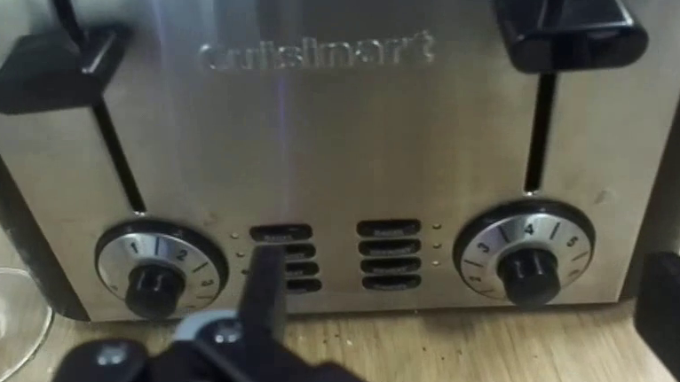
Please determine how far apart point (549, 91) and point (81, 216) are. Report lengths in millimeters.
169 mm

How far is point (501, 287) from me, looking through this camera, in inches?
9.8 in

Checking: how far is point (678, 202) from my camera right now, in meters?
0.226 m

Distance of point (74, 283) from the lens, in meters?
0.267 m

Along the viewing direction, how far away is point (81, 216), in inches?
9.5 in

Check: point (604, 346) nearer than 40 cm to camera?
Yep

